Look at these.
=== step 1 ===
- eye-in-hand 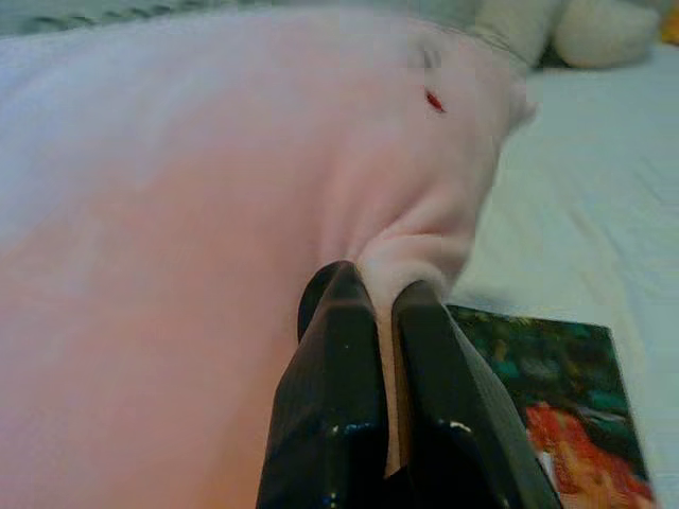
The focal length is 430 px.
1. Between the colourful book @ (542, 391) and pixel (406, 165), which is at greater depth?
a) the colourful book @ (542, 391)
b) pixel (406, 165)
a
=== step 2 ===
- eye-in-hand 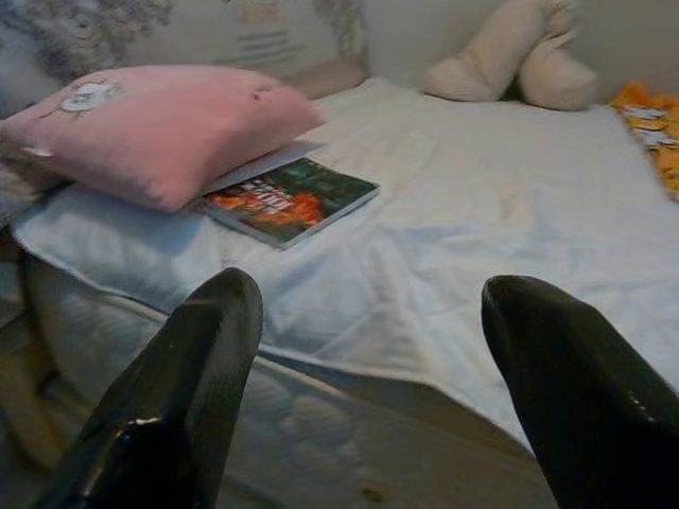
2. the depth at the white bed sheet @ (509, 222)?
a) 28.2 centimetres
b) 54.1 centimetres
b
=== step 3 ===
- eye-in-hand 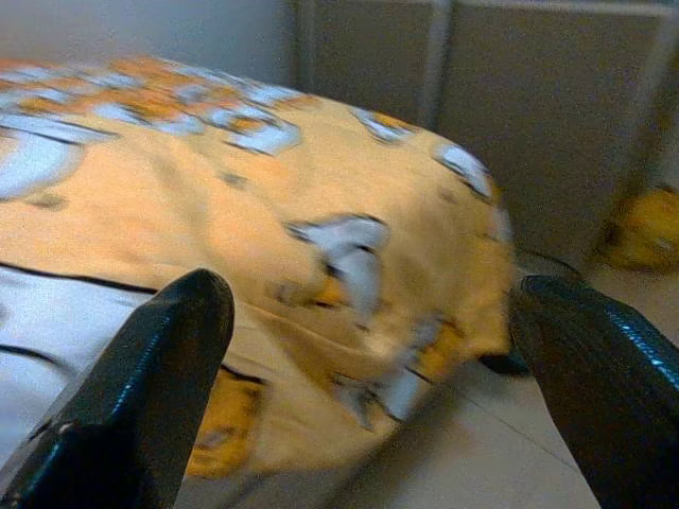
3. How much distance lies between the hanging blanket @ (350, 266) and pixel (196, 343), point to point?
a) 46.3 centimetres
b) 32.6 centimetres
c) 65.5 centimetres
a
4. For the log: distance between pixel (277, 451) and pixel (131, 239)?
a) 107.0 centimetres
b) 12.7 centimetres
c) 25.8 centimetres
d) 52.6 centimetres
c
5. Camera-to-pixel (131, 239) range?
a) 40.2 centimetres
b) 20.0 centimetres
a
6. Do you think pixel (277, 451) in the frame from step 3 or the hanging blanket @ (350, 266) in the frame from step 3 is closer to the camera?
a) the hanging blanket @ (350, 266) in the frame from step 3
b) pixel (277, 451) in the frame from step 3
b
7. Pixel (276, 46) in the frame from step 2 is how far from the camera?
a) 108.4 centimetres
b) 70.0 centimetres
a
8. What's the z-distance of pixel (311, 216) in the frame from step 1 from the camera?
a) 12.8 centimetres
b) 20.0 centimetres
a
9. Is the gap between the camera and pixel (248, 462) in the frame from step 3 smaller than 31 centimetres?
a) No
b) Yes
a
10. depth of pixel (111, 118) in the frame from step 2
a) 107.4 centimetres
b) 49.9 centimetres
b
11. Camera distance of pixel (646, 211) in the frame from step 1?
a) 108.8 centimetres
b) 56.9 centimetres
b
